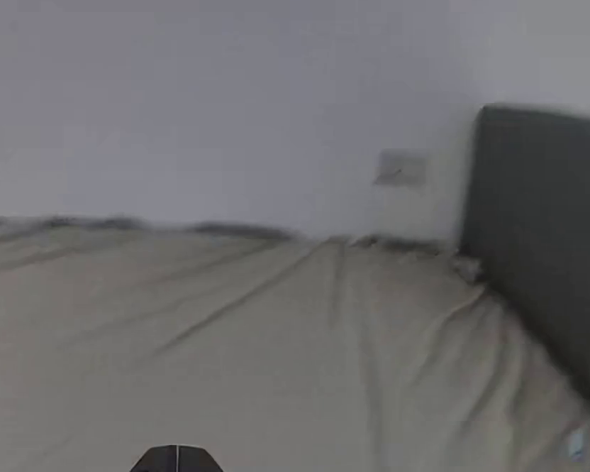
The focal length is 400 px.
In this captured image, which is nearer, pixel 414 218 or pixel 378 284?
pixel 378 284

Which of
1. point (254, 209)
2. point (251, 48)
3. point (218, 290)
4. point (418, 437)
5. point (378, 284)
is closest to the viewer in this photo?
point (418, 437)

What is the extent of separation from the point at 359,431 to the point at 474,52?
4.081 ft

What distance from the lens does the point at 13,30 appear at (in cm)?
109.6

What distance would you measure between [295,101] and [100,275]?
0.804 m

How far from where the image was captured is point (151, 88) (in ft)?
4.008

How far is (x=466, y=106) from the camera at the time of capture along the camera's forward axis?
4.256 ft

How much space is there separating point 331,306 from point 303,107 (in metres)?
0.668

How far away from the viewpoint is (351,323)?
86.7cm

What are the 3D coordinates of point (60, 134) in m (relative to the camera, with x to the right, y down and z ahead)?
(-0.802, -0.387, 1.238)

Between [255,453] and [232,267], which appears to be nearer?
[255,453]

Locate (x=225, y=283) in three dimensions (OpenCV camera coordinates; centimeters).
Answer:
(-17.0, 11.7, 98.7)

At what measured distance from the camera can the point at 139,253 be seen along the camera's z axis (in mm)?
1108

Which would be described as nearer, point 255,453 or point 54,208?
point 255,453

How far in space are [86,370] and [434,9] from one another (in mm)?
1418

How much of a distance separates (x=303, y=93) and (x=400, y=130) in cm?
33.7

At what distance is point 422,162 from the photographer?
1.356 metres

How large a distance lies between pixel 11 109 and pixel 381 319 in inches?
55.46

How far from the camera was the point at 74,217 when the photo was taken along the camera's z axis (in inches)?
52.66

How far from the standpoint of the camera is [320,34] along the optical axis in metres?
1.209

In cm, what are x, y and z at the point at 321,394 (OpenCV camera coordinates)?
(5.2, 25.5, 63.3)

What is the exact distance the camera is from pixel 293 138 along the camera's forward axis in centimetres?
131.0

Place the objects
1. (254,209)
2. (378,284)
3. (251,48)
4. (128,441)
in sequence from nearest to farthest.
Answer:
(128,441) < (378,284) < (251,48) < (254,209)
